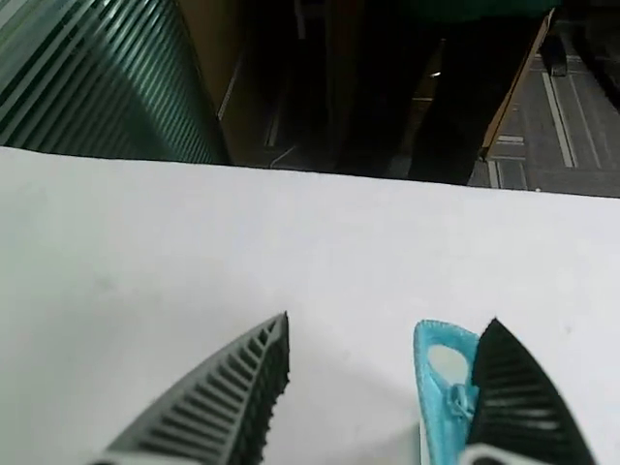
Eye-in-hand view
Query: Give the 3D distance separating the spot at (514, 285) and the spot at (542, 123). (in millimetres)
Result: 1376 millimetres
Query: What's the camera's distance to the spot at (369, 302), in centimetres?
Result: 39.5 centimetres
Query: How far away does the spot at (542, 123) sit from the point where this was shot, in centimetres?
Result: 153.7 centimetres
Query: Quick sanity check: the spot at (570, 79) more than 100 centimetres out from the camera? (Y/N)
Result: Y
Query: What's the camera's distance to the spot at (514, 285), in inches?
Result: 15.4 inches
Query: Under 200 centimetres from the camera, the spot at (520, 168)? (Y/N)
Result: Y
